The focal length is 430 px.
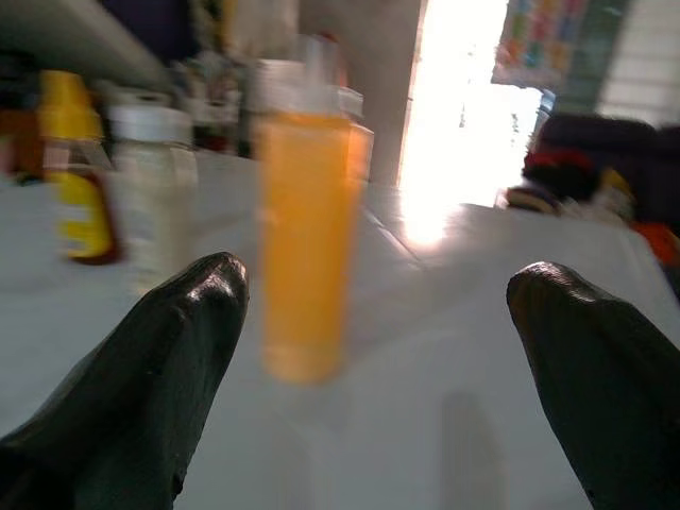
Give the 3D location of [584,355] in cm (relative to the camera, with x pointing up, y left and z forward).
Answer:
(-1.8, -4.3, 7.4)

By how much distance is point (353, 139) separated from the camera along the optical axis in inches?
8.06

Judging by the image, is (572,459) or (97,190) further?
(97,190)

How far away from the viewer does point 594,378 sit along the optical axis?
0.072 m

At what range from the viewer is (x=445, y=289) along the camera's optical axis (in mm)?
389

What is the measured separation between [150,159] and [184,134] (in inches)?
1.18

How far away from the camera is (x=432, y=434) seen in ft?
0.734

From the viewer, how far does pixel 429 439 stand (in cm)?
22.0

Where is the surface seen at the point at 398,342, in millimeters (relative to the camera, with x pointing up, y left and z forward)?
(-65, -43, 304)

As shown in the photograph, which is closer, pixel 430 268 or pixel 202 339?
pixel 202 339

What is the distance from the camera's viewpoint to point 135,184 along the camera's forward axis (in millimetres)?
277

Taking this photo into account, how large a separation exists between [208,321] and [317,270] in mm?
150

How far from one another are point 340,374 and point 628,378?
0.700ft

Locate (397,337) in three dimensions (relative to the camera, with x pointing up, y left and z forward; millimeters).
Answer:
(-63, -43, 310)

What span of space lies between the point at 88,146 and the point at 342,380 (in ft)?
0.897

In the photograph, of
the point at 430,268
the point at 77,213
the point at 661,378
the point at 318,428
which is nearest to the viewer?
the point at 661,378

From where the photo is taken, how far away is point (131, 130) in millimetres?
275

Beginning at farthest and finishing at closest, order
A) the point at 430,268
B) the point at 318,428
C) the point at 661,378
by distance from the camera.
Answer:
the point at 430,268 > the point at 318,428 > the point at 661,378

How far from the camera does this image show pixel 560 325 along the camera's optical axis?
0.267 feet

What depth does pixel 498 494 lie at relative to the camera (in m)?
0.190

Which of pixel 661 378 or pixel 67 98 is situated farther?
pixel 67 98

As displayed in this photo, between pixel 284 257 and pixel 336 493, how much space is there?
4.51 inches

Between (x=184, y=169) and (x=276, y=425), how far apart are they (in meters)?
0.175
